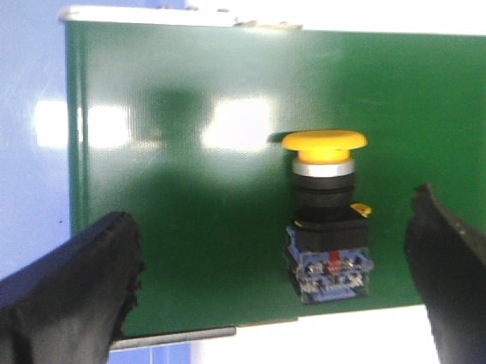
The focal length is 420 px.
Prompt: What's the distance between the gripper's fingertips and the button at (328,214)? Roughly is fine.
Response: The button at (328,214) is 8 centimeters away.

